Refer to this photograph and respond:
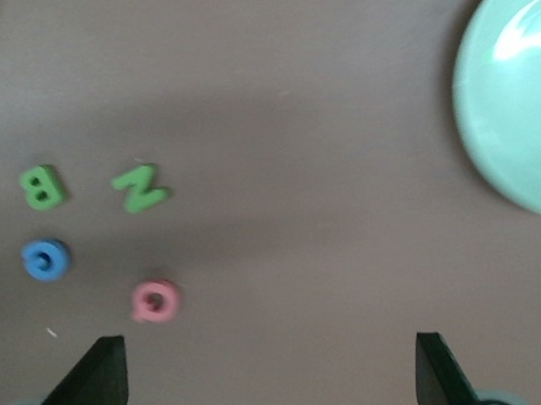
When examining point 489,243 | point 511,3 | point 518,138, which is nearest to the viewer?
point 511,3

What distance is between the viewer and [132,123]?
0.367 m

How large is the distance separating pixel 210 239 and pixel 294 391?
14.6cm

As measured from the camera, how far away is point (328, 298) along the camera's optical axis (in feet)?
1.286

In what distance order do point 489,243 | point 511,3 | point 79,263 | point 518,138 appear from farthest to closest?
point 79,263
point 489,243
point 518,138
point 511,3

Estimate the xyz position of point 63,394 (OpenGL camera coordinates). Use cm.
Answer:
(-4.9, -4.5, -12.3)

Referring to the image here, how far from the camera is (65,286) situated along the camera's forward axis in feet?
1.331

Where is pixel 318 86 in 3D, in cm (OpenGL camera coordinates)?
(3.5, 8.4, -35.0)

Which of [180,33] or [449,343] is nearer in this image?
[180,33]

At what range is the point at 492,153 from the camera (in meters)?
0.338

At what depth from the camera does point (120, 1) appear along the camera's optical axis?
13.58 inches

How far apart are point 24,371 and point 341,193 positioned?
300mm

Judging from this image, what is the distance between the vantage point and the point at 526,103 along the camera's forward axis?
1.103ft

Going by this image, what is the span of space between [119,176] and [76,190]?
3.6 cm

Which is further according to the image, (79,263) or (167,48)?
(79,263)

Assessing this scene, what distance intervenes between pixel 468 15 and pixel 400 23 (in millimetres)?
48

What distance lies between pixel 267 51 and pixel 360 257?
17.1 cm

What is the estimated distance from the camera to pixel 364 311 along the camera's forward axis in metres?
0.393

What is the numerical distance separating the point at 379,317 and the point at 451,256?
0.245ft

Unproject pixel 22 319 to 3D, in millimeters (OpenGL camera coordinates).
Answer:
(-200, -94, -416)

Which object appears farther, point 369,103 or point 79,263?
point 79,263

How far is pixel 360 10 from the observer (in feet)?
1.098

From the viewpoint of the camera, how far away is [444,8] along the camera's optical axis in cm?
32.9
